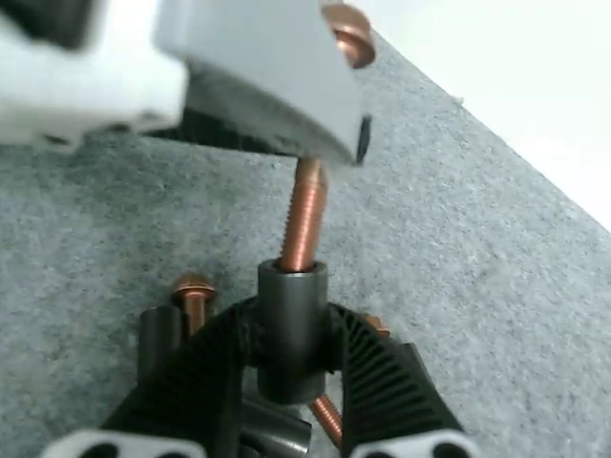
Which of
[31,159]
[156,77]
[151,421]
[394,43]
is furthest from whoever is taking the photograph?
[394,43]

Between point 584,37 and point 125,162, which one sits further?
point 584,37

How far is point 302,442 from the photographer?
165 millimetres

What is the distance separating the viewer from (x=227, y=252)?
224 millimetres

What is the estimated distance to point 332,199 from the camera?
0.281 metres

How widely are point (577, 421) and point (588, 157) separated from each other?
9.91 inches

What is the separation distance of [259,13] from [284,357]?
81mm

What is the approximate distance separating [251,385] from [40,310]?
0.299ft

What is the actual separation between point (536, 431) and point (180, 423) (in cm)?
21.4

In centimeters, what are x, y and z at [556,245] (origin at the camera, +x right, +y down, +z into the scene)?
(19.3, 1.3, 34.9)

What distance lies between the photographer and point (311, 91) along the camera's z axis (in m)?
0.074

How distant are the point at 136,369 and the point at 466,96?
41.0 centimetres

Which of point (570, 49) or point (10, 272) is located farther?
point (570, 49)

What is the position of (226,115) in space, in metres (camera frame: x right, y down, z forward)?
(-0.015, -0.019, 0.074)

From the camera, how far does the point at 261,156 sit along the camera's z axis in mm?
282

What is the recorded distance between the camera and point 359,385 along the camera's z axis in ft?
0.306

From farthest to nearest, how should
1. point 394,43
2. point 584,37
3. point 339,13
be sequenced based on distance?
1. point 394,43
2. point 584,37
3. point 339,13

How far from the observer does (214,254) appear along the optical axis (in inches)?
8.69

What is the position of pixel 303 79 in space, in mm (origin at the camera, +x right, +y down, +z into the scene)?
(-2, -25, 71)

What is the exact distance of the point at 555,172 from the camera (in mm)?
416

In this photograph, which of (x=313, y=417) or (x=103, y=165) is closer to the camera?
(x=313, y=417)

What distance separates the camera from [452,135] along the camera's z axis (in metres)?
0.404

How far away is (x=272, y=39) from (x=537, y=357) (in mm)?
263
